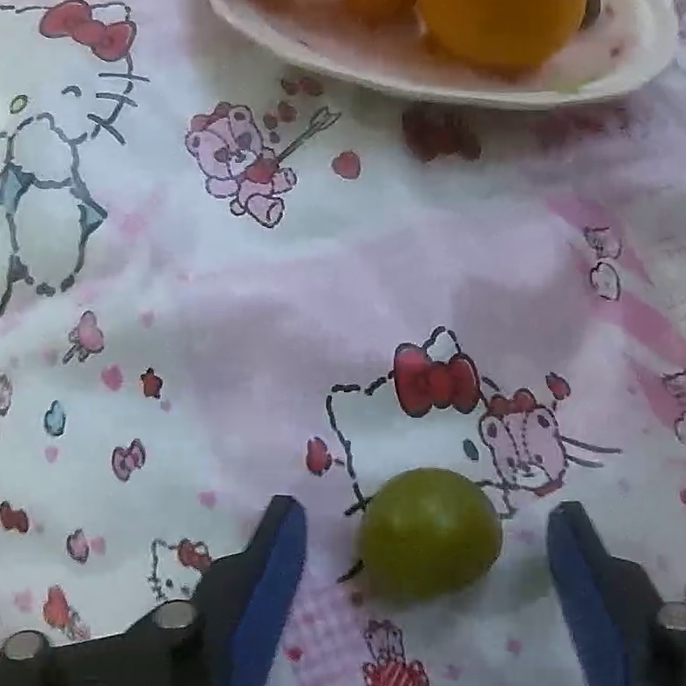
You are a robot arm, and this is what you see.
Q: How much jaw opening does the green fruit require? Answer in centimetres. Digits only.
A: 3.2
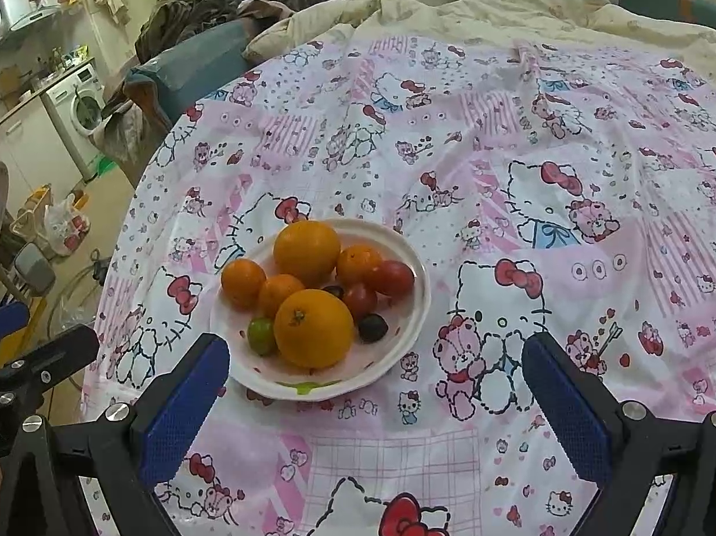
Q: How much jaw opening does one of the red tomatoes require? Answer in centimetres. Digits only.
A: 3.8
